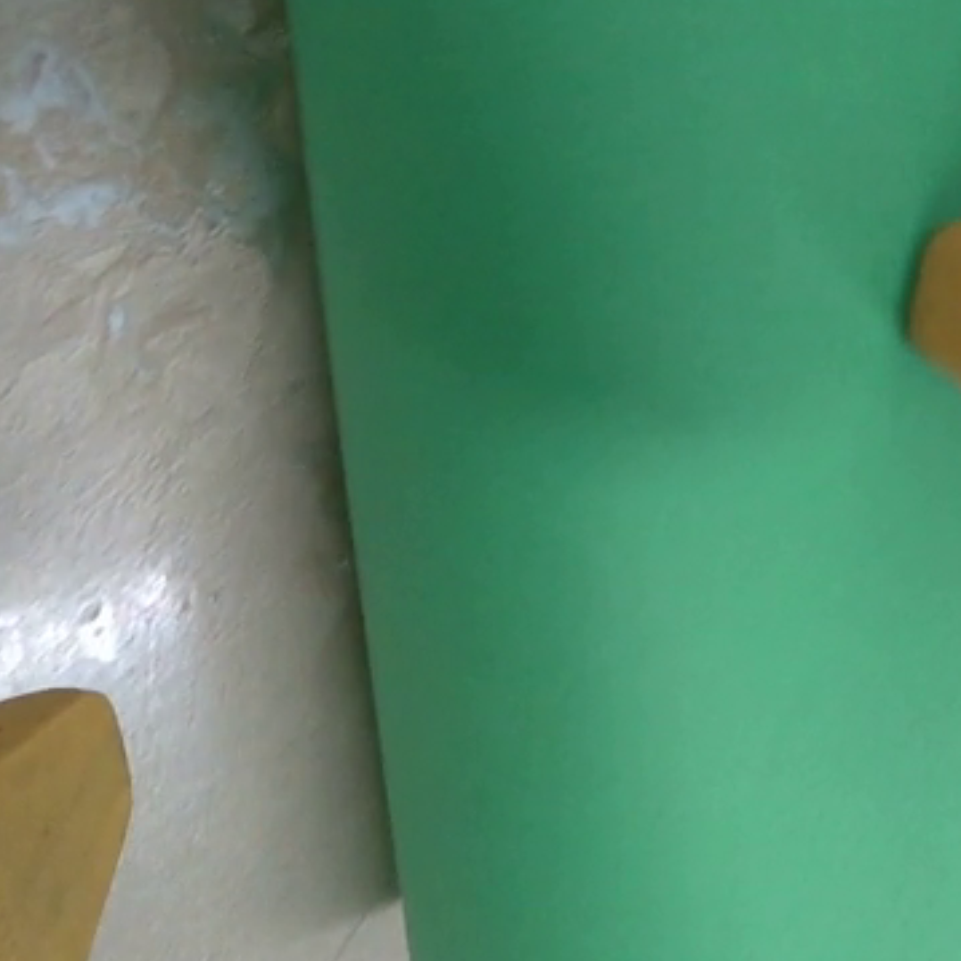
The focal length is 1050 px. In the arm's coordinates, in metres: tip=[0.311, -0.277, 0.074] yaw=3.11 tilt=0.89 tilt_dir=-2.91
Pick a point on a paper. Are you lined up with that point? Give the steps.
Paper: at (700, 244)
Where the gripper would land if it went straight down: (208, 541)
Error right in the image ~ 0.030 m
Error up in the image ~ 0.039 m
Image right, in the arm's axes = (cos(yaw), sin(yaw)) = (cos(3.11), sin(3.11)) = (-1.000, 0.032)
Image up, in the arm's axes = (-sin(yaw), cos(yaw)) = (-0.032, -1.000)
Move = error right * image right + error up * image up = 0.030 * (-1.000, 0.032) + 0.039 * (-0.032, -1.000) = (-0.031, -0.038) m
Goal = tip + move = (0.311, -0.277) + (-0.031, -0.038) = (0.280, -0.315) m
Distance to move = sqrt((-0.031)**2 + (-0.038)**2) = 0.049 m
Lined up (within 0.02 m)? 0.049 >= 0.02, so no
